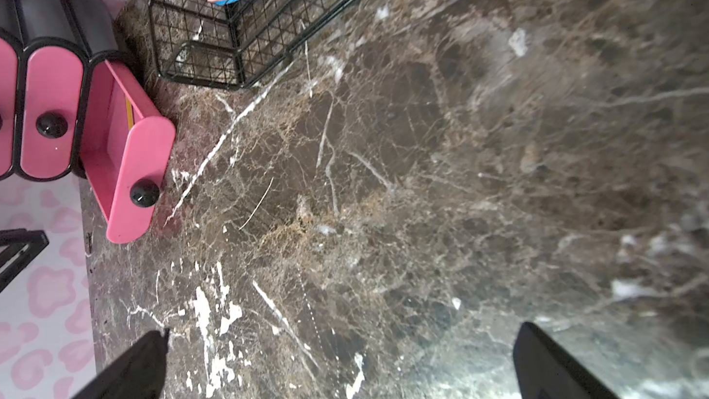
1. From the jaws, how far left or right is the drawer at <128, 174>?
Left 22.6 centimetres.
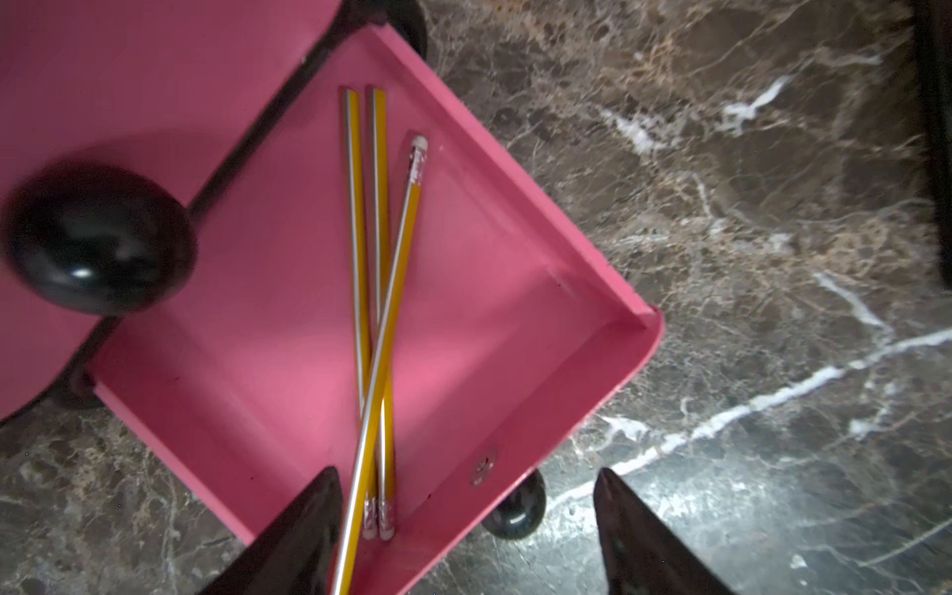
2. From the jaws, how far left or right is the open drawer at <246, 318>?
Left 10.4 centimetres.
